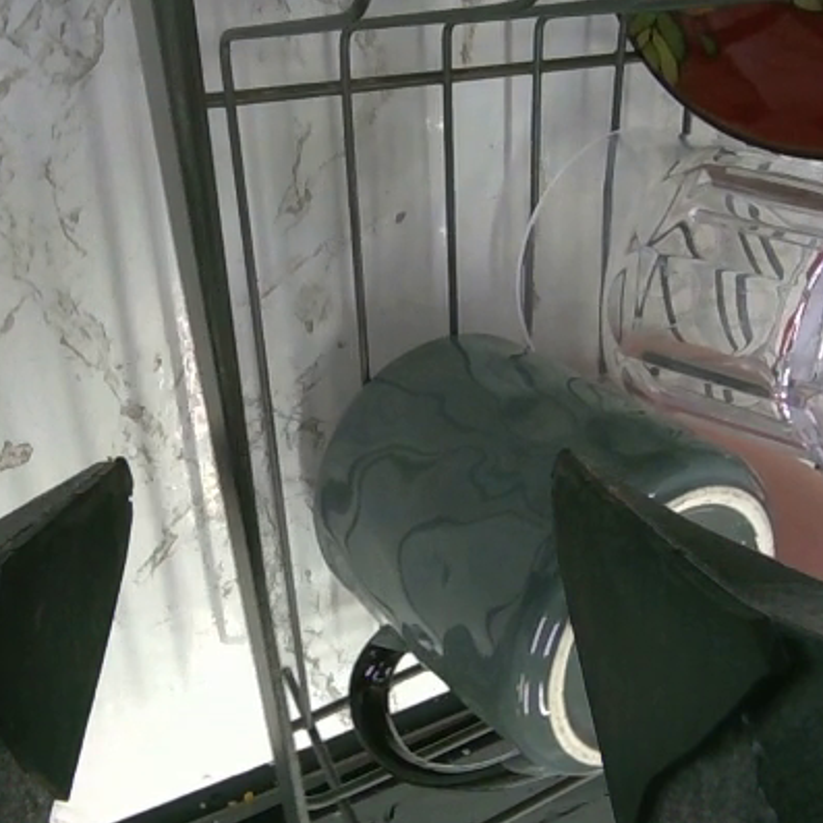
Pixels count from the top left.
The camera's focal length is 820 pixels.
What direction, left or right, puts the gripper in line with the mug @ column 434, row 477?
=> right
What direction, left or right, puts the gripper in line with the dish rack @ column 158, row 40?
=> left
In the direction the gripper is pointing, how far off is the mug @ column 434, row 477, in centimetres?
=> 1.8 cm
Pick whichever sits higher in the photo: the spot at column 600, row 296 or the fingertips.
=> the spot at column 600, row 296
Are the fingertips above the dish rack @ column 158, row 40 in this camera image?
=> no
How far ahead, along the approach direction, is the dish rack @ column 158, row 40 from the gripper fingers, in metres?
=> 0.106 m
